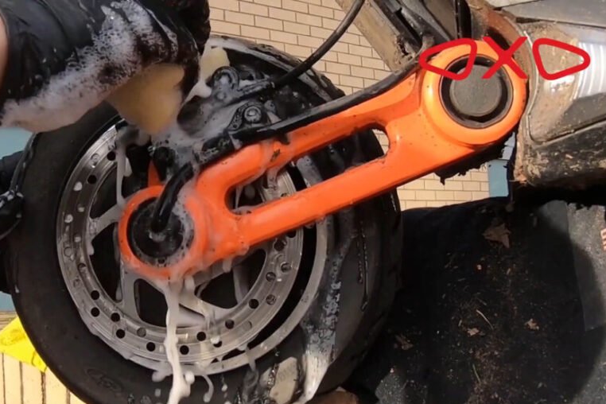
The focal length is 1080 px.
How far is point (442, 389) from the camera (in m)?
0.630
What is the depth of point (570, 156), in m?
0.571
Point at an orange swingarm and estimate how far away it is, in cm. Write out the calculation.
Position in the image: (363, 182)
Opposite edges: (126, 257), (523, 80)
Size in the image = √((523 - 126)² + (257 - 80)²) = 435 px
Real size ≈ 25.1 cm
Depth = focal length · real size / size in the image = 1080 · 25.1 / 435 = 62.3 cm
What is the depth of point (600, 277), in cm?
60.6
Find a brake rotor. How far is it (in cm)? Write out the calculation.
Position in the image: (142, 305)
Opposite edges: (57, 227), (292, 328)
Size in the image = √((292 - 57)² + (328 - 227)²) = 256 px
Real size ≈ 15.9 cm
Depth = focal length · real size / size in the image = 1080 · 15.9 / 256 = 67.1 cm
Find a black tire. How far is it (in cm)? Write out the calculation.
Position in the image: (130, 378)
Opposite edges: (16, 296), (397, 260)
Size in the image = √((397 - 16)² + (296 - 260)²) = 383 px
Real size ≈ 23.7 cm
Depth = focal length · real size / size in the image = 1080 · 23.7 / 383 = 66.8 cm
